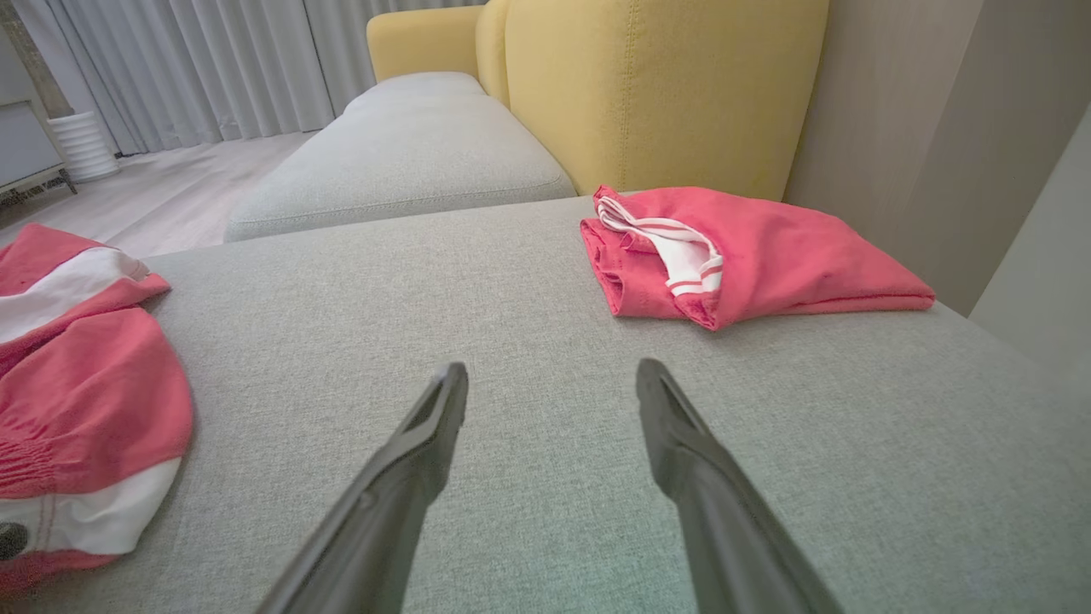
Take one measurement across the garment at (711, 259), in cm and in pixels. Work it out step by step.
Physical size: about 24.8 cm
Endpoints: (584, 240), (934, 293)
Size in pixels = sqrt((934 - 584)^2 + (293 - 240)^2) = 354 px
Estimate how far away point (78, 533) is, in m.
0.15
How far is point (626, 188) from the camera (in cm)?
63.4
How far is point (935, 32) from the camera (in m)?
0.44
